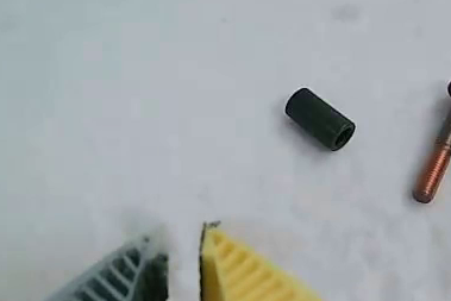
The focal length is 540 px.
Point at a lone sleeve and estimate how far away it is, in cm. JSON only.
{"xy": [319, 119], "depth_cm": 28.1}
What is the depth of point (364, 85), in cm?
30.9
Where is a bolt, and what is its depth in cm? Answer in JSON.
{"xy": [448, 138], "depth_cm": 26.9}
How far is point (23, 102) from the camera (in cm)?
34.7
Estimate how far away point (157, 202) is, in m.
0.284
